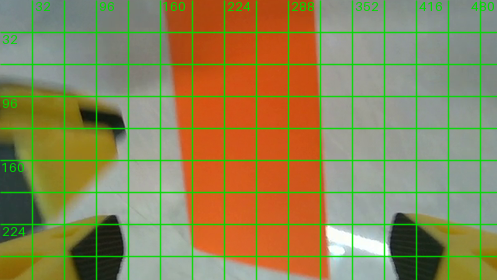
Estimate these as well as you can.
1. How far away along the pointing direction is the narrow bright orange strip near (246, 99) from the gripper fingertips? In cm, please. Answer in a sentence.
The gripper's remaining advance to be level with the narrow bright orange strip near (246, 99) is 10.2 centimeters.
